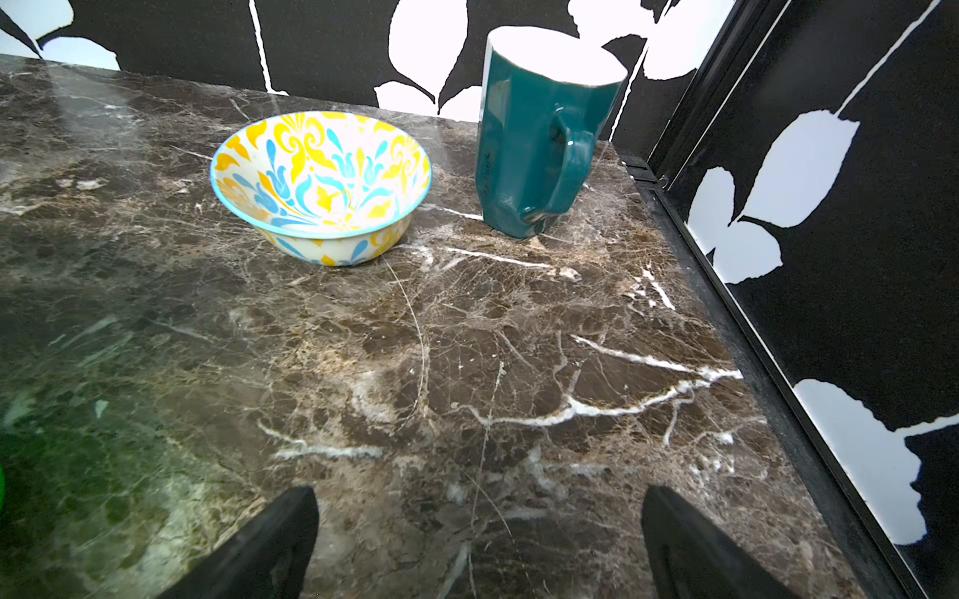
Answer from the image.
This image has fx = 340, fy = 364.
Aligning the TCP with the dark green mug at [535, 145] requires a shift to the right.
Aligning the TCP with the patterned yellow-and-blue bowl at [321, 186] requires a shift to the left.
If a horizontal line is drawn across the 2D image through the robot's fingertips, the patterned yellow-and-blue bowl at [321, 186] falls above it.
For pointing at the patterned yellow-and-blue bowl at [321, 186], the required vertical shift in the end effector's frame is up.
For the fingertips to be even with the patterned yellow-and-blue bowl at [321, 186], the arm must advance 19.1cm.
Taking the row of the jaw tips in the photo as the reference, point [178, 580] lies below it.
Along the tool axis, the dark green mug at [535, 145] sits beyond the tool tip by 15.6cm.
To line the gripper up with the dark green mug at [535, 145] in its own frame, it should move 3.4cm to the right and 7.9cm up.
